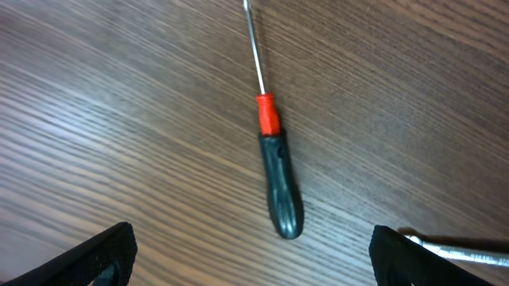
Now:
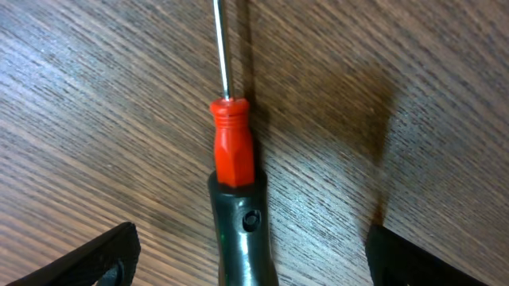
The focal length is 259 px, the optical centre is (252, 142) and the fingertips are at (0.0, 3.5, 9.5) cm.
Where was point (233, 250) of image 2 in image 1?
[273, 169]
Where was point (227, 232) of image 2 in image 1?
[269, 158]
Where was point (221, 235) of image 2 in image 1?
[266, 162]
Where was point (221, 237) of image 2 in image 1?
[266, 163]
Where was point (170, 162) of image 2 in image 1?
[234, 134]
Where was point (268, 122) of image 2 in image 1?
[284, 104]
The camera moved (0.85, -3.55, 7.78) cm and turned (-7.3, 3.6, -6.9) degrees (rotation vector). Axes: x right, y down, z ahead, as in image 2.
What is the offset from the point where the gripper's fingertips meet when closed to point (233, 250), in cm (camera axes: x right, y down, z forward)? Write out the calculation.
Match in image 1: (273, 169)
Lens distortion: small
Without the rotation = (273, 169) rotated by (7.3, -3.6, 6.9) degrees = (255, 137)
Parallax in y = 137 - 250 = -113 px
Pixels from centre = 137 - 142 = -5 px
Depth = (focal length * move down - pixels from centre * move ahead) / parallax = (259 * (-3.55) - (-5) * 7.78) / (-113) = (-919.45 - (-38.9)) / (-113) = -880.55 / (-113) = 7.8 cm
Right of the camera = (x - centre x) * depth / focal length = (233 - 252) * 7.8 / 259 = -0.6 cm
Down from the camera = (y - centre y) * depth / focal length = (250 - 142) * 7.8 / 259 = 3.3 cm
From the fingertips = (right, down, depth) - fingertips = (-0.6, 3.3, 7.8) - (0.0, 3.5, 9.5) = (-0.6, -0.2, -1.7) cm
Is that point where the fingertips would close? yes
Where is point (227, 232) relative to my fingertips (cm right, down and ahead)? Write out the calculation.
Match in image 1: (269, 158)
Lens distortion: small
Without the rotation = (269, 158) rotated by (7.3, -3.6, 6.9) degrees = (253, 126)
Parallax in y = 126 - 232 = -106 px
Pixels from centre = 126 - 142 = -16 px
Depth = (focal length * move down - pixels from centre * move ahead) / parallax = (259 * (-3.55) - (-16) * 7.78) / (-106) = (-919.45 - (-124.48)) / (-106) = -794.97 / (-106) = 7.5 cm
Right of the camera = (x - centre x) * depth / focal length = (227 - 252) * 7.5 / 259 = -0.7 cm
Down from the camera = (y - centre y) * depth / focal length = (232 - 142) * 7.5 / 259 = 2.6 cm
From the fingertips = (right, down, depth) - fingertips = (-0.7, 2.6, 7.5) - (0.0, 3.5, 9.5) = (-0.7, -0.9, -2.0) cm
Is that point where the fingertips would close? maybe
